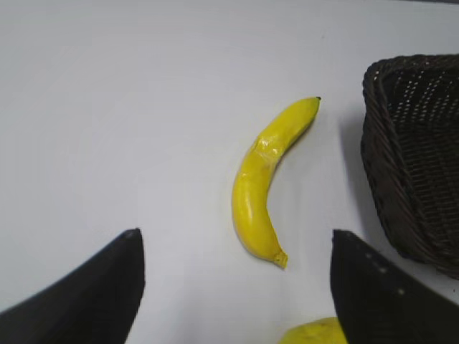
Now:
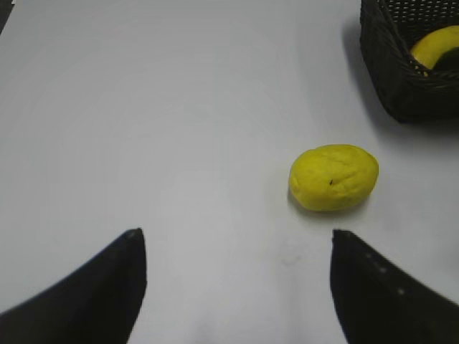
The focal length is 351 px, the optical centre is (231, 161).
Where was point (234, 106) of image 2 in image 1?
[197, 225]
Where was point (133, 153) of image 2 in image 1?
hidden
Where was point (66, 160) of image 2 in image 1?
out of view
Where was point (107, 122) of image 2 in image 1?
[39, 256]
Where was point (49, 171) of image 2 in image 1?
out of view
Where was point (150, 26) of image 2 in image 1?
[93, 107]
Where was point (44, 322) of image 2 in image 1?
on the gripper
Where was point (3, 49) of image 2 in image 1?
out of view
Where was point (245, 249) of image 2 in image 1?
out of view
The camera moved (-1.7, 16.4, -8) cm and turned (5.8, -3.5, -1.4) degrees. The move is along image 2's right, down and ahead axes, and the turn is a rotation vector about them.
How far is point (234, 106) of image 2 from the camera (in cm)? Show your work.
Same point in image 1: (197, 225)
Lens distortion: small
With the camera's turn undone = (197, 225) rotated by (-5.8, 3.5, 1.4) degrees = (216, 262)
Disparity in y = 262 - 106 = 156 px
Pixels from centre = 262 - 161 = 101 px
Depth = (focal length * move down - pixels from centre * move ahead) / disparity = (351 * 16.4 - 101 * (-8)) / 156 = (5756.4 - (-808)) / 156 = 6564.4 / 156 = 42.1 cm
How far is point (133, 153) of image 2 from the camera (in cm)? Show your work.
Same point in image 1: hidden, so can't triangulate
Depth by eye ~ 39.2 cm
